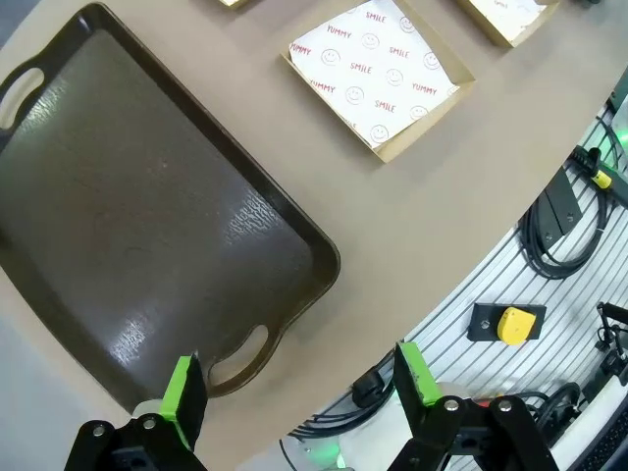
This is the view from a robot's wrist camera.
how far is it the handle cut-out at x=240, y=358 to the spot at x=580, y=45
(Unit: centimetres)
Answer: 58.9 centimeters.
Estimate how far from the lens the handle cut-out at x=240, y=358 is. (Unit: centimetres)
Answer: 34.3 centimeters.
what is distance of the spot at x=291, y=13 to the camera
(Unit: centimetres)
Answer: 30.6 centimeters.
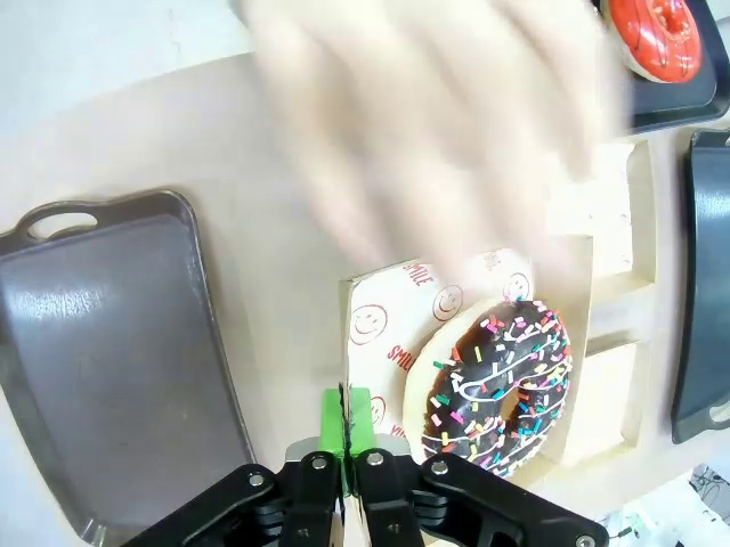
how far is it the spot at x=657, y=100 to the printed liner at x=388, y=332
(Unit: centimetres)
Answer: 41.0 centimeters.
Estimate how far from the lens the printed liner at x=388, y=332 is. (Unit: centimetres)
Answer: 16.1 centimeters.
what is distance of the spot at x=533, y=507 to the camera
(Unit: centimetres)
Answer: 7.7 centimeters.
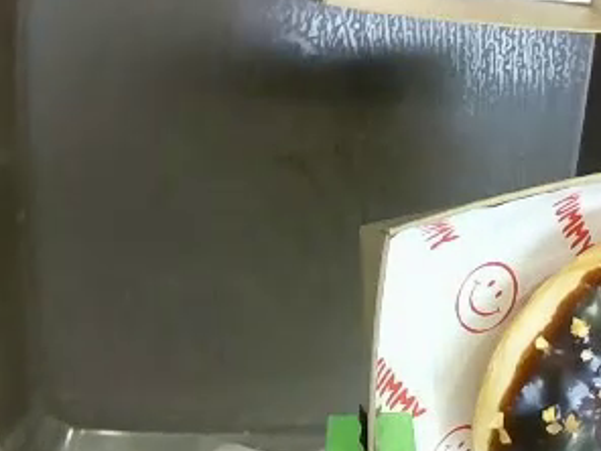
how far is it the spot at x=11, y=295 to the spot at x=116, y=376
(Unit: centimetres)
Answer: 6.3 centimeters.
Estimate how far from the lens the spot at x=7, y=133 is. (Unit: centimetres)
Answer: 29.5 centimeters.
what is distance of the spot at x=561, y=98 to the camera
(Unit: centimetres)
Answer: 31.5 centimeters.
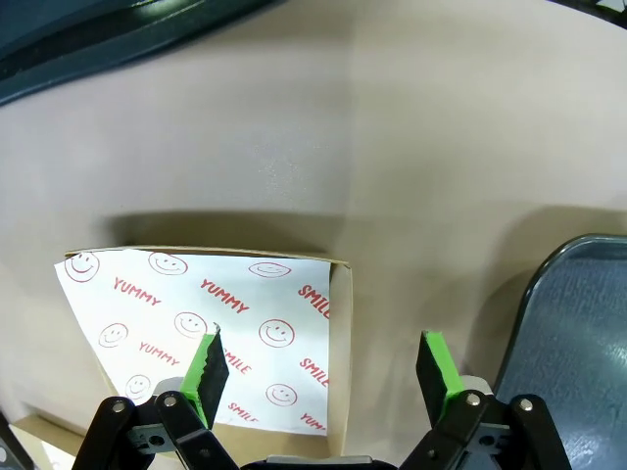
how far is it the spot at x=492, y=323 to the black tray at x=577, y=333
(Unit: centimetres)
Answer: 5.6 centimeters.
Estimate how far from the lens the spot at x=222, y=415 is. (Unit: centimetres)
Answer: 19.6 centimeters.
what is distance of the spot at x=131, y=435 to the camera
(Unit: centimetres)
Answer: 8.1 centimeters.
